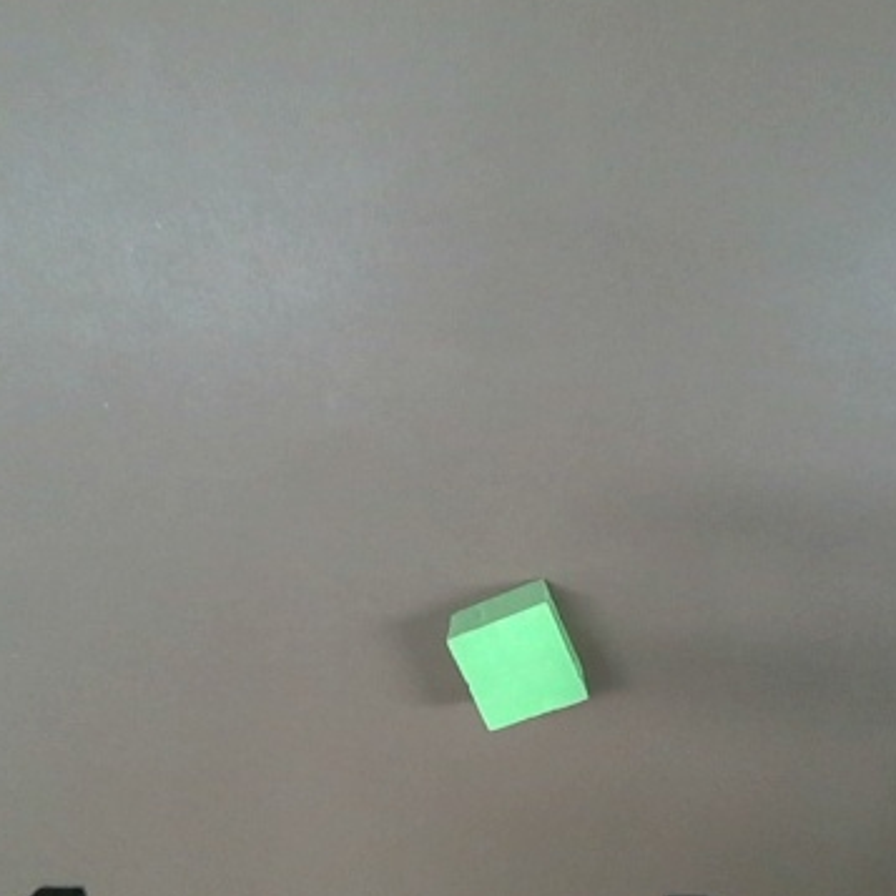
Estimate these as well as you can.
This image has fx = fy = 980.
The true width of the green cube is 61 mm.
